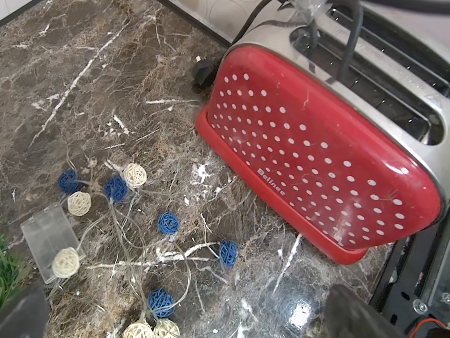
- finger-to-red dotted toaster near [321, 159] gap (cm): 22.1
